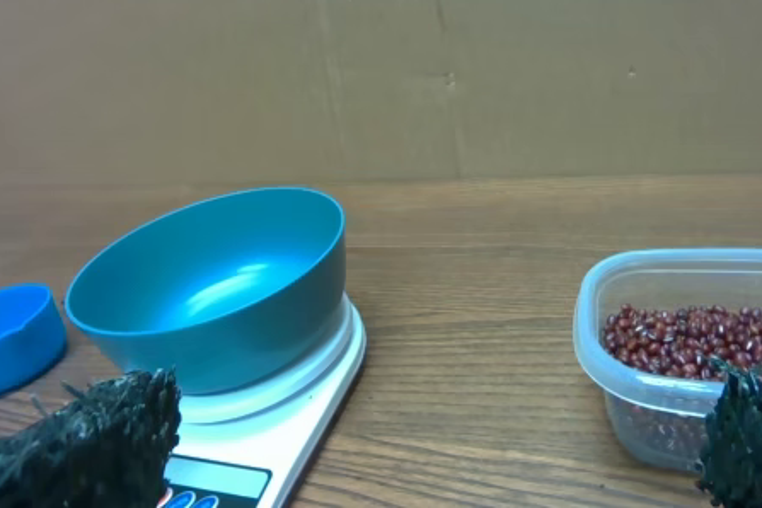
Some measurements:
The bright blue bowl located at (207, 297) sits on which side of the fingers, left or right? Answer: left
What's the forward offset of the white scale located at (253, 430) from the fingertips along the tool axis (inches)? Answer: 6.1 in
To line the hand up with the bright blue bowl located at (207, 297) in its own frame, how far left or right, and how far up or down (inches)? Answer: left 7.1 in and down 6.4 in
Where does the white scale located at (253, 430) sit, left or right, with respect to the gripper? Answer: left
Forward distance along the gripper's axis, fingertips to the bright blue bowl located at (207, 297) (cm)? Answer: 26.6 cm
